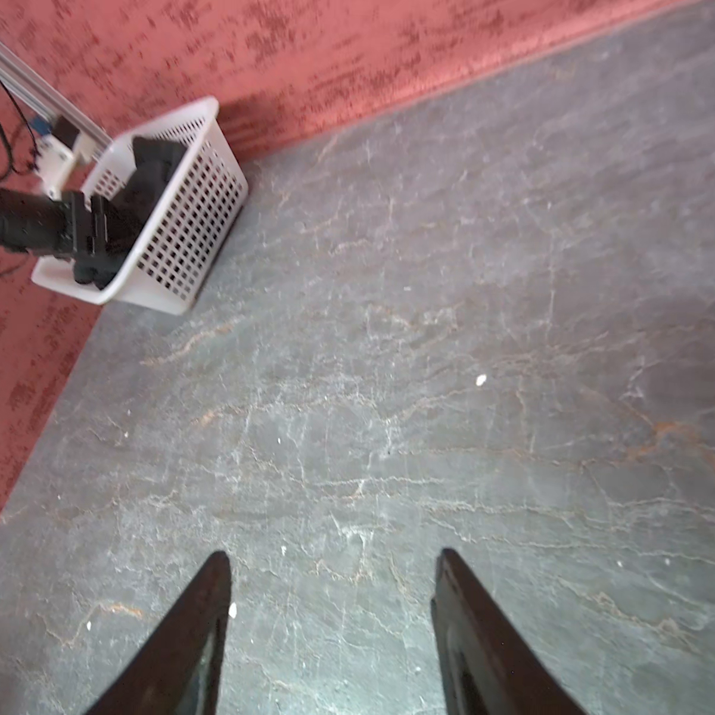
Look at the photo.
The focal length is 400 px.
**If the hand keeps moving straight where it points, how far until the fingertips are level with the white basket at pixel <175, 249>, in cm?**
40.4 centimetres

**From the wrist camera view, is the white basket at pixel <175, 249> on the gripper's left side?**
yes

